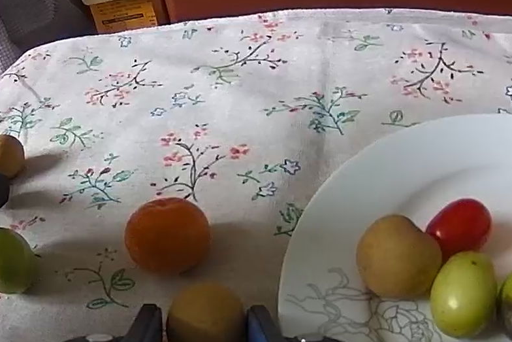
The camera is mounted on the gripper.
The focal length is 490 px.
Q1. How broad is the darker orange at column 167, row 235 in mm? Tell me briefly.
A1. 34 mm

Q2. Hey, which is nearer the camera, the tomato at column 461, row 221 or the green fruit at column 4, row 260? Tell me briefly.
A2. Going with the tomato.

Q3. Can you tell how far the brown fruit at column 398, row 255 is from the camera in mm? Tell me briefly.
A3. Close to 149 mm.

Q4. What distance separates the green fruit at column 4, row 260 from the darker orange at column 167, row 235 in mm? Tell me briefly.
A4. 72 mm

